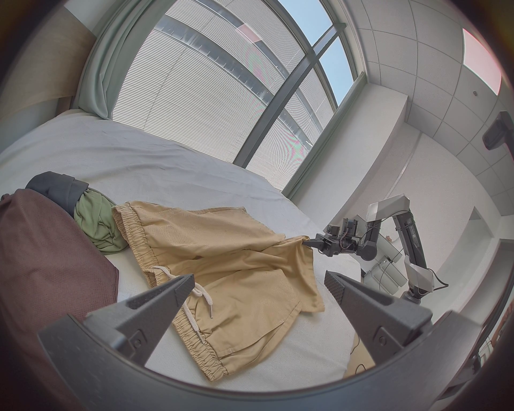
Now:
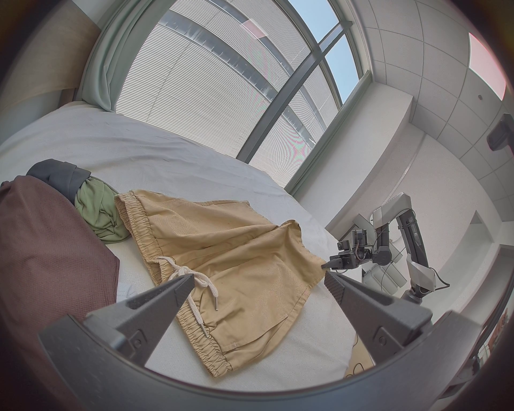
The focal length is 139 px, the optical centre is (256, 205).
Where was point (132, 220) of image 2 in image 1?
[128, 230]
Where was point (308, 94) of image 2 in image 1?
[303, 97]
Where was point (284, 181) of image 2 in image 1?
[282, 183]
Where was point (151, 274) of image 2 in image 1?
[149, 283]
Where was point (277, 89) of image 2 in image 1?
[273, 92]
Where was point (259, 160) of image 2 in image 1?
[257, 164]
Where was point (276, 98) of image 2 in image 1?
[273, 101]
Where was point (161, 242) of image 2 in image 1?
[156, 251]
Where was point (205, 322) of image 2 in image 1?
[200, 329]
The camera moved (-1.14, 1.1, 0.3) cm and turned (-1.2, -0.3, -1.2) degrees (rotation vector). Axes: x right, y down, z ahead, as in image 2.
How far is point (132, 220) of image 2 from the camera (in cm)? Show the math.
Same point in image 1: (128, 230)
Lens distortion: too large to triangulate
Estimated depth: about 16.3 cm
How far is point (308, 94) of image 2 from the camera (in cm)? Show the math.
Same point in image 1: (303, 97)
Lens distortion: too large to triangulate
Estimated depth: about 133.0 cm
